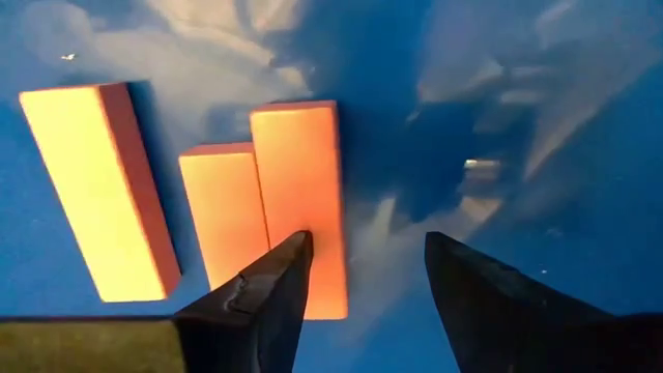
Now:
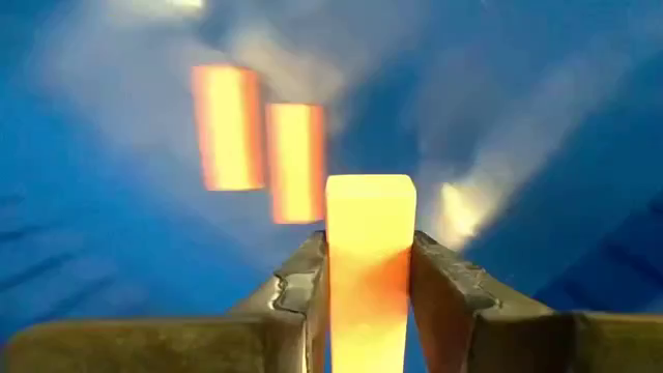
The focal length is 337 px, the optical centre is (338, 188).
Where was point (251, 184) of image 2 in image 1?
[159, 287]
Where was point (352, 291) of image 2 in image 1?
moved
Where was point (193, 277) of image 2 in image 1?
out of view
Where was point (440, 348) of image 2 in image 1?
on the gripper
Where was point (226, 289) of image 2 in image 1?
out of view
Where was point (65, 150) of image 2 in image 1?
out of view
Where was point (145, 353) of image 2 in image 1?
on the gripper
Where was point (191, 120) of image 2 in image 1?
[28, 184]
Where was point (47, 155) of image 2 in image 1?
out of view
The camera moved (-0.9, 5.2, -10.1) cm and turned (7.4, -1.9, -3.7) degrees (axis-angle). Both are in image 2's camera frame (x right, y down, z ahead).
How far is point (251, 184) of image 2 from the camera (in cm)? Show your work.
Match in image 1: (159, 287)
Lens distortion: small
With the camera's turn undone = (159, 287) rotated by (-7.4, 1.9, 3.7) degrees = (158, 322)
Parallax in y = 322 − 184 = 138 px
Pixels from centre = 322 − 188 = 134 px
Depth = (focal length × move down − pixels from centre × move ahead) / parallax = (337 × 5.2 − 134 × (-10.1)) / 138 = (1752.4 − (-1353.4)) / 138 = 3105.8 / 138 = 22.5 cm
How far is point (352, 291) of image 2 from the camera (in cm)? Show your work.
Match in image 1: it moved, so can't triangulate
Estimated depth ≈ 9.8 cm
